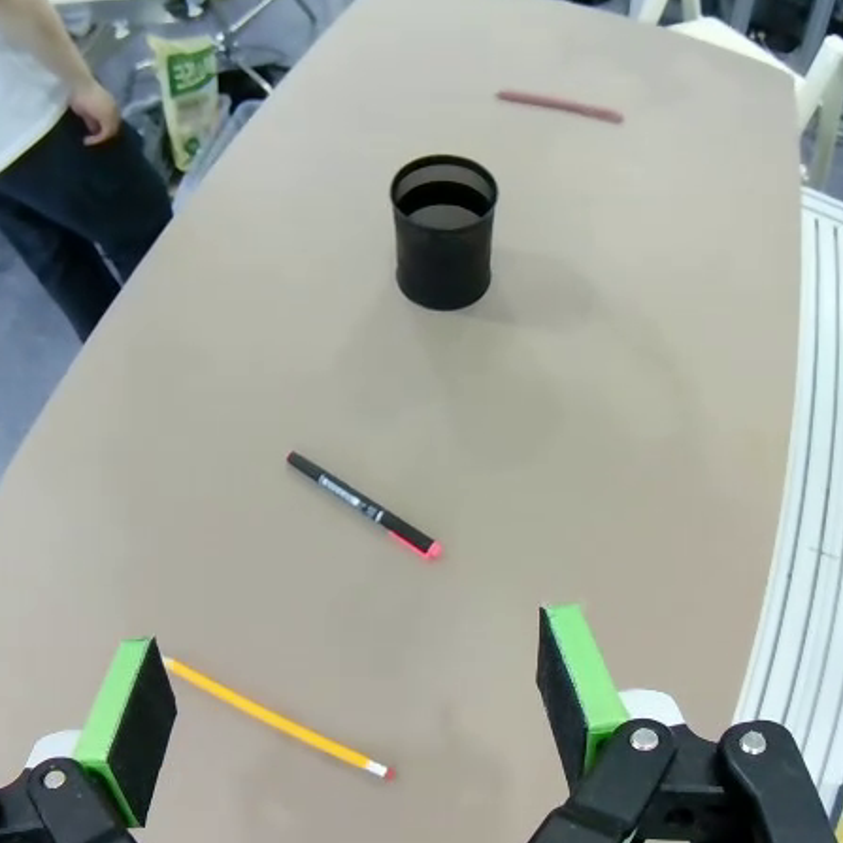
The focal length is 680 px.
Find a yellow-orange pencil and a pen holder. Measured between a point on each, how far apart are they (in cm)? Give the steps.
Yellow-orange pencil: pixel (274, 715), depth ≈ 43.5 cm
Pen holder: pixel (446, 234), depth ≈ 48.0 cm
Offset across the image ≈ 35.7 cm
Depth offset = 48.0 - 43.5 = 4.5 cm
Total distance = √(offset across the image² + depth offset²) = √(35.7² + 4.5²) = 36.0 cm
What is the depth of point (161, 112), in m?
1.891
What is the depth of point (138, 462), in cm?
53.6
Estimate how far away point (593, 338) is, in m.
0.535
